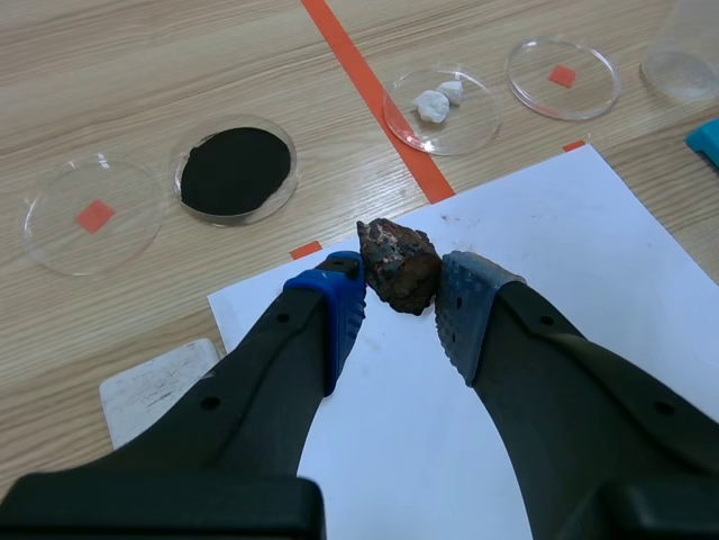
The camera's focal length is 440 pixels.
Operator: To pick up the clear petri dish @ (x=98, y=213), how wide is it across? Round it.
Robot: Just about 9 centimetres.
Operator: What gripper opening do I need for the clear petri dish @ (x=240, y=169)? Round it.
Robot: 9 centimetres or so.
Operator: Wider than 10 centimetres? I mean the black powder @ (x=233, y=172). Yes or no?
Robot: no
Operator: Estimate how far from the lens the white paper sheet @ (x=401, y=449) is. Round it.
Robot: Roughly 23 centimetres.
